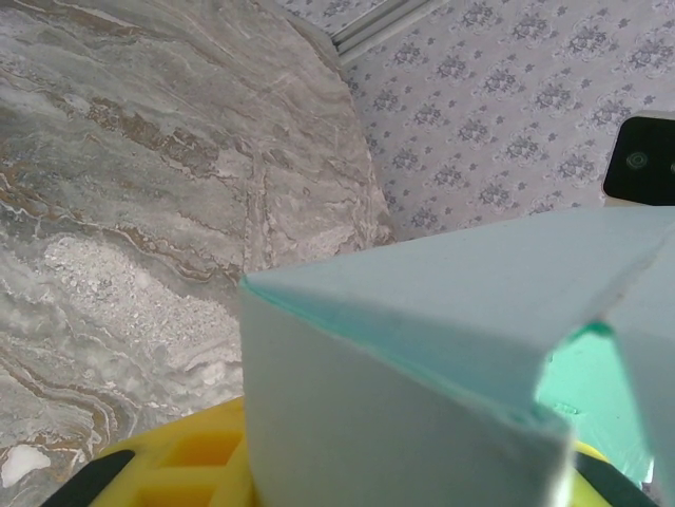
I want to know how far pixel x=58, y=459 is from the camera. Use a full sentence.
In this image, the depth of pixel x=58, y=459 is roughly 9.1 inches.
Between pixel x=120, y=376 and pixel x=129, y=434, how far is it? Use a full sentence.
The direct distance between pixel x=129, y=434 and pixel x=120, y=376 works out to 1.5 inches.
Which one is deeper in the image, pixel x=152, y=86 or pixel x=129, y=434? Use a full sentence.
Out of pixel x=129, y=434 and pixel x=152, y=86, the one further from the camera is pixel x=152, y=86.
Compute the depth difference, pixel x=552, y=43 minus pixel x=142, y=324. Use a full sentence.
The distance from the camera to pixel x=552, y=43 exceeds that to pixel x=142, y=324 by 13.2 inches.
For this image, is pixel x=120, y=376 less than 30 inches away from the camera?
yep
